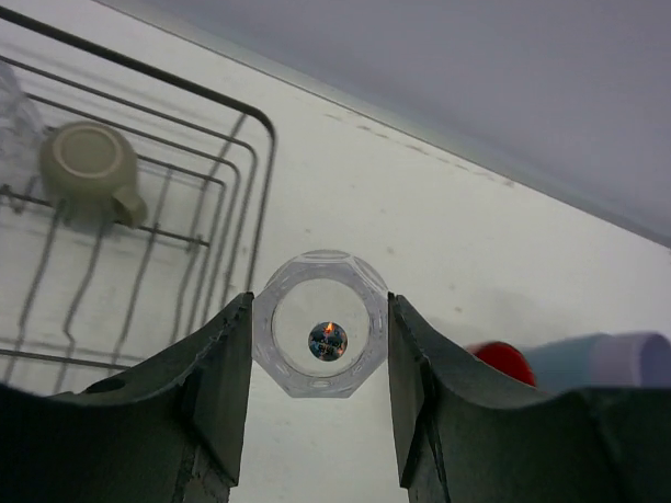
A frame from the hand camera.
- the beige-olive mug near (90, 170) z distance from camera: 28.9 cm.
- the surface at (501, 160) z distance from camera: 60.5 cm.
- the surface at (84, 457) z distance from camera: 5.1 cm.
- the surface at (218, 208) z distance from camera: 40.2 cm.
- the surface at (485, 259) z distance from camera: 53.1 cm.
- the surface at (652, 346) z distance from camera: 40.4 cm.
